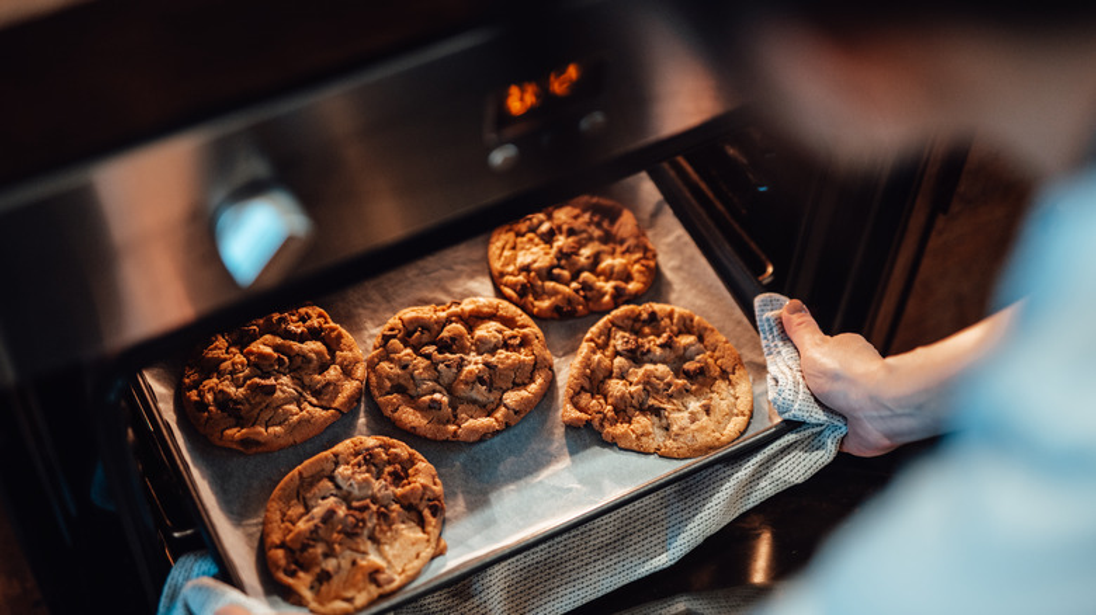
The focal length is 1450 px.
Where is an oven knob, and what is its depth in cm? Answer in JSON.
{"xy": [260, 233], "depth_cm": 62.2}
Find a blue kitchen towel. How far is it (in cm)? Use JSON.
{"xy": [791, 374], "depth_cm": 88.5}
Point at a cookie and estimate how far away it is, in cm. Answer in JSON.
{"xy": [659, 382], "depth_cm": 94.1}
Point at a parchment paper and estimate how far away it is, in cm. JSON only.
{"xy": [492, 468], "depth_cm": 91.0}
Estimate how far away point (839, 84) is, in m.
0.70
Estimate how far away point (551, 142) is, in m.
0.66
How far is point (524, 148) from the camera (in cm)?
65.7
